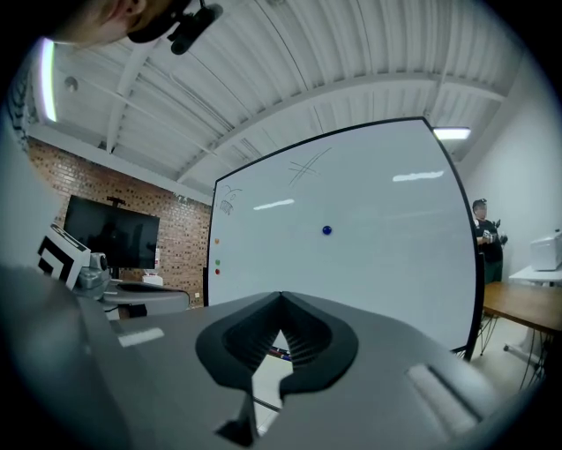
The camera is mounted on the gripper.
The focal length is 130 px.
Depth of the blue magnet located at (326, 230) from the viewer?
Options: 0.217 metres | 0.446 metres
0.446 metres

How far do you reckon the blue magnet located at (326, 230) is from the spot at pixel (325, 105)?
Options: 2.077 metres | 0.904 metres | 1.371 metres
2.077 metres

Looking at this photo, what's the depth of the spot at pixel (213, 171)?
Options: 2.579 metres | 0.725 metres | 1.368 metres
2.579 metres

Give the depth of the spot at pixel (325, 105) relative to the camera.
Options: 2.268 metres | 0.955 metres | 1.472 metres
1.472 metres

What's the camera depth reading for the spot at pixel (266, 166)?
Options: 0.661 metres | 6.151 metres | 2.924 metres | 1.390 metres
0.661 metres

